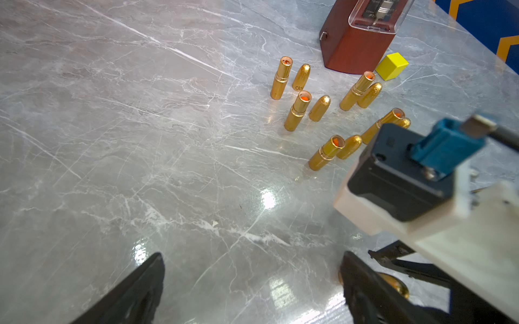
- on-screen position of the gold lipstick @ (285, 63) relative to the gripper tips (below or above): Above.
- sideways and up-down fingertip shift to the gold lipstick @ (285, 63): 42 mm right; 85 mm up.
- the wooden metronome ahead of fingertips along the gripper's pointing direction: 270 mm.
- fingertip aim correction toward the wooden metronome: 159 mm right; 118 mm up.
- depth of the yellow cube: 312 mm.
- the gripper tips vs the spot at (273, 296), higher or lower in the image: Higher.
